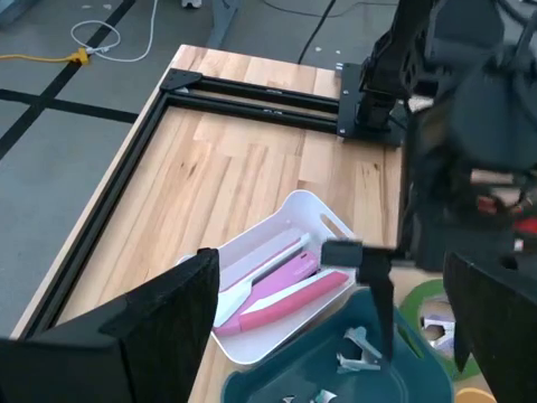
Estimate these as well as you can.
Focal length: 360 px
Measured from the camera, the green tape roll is 47.7 cm away.
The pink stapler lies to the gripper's left.
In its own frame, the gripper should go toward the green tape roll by 15.7 cm to the right and 21.2 cm down.
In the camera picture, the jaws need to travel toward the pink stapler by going down.
